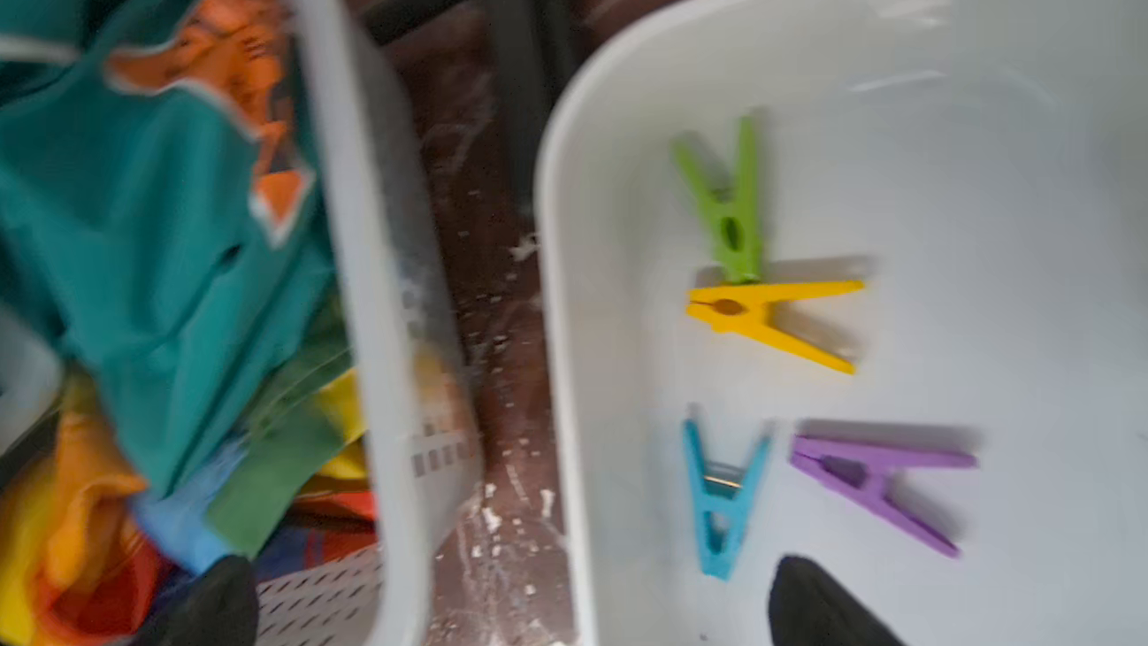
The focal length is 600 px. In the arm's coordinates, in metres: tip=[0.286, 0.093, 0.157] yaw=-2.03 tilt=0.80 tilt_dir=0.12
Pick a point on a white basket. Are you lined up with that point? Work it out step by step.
White basket: pixel (341, 630)
Spot straight below the gripper: (702, 459)
Error right in the image: about -0.093 m
Error up in the image: about -0.044 m
Image right, in the arm's axes = (cos(yaw), sin(yaw)) = (cos(-2.03), sin(-2.03)) = (-0.443, -0.896)
Image up, in the arm's axes = (-sin(yaw), cos(yaw)) = (0.896, -0.443)
Move = error right * image right + error up * image up = -0.093 * (-0.443, -0.896) + (-0.044) * (0.896, -0.443) = (0.002, 0.103) m
Goal = tip + move = (0.286, 0.093) + (0.002, 0.103) = (0.288, 0.196) m
Length of the move = sqrt(0.002^2 + 0.103^2) = 0.103 m
Lined up (within 0.02 m)? 0.103 >= 0.02, so no
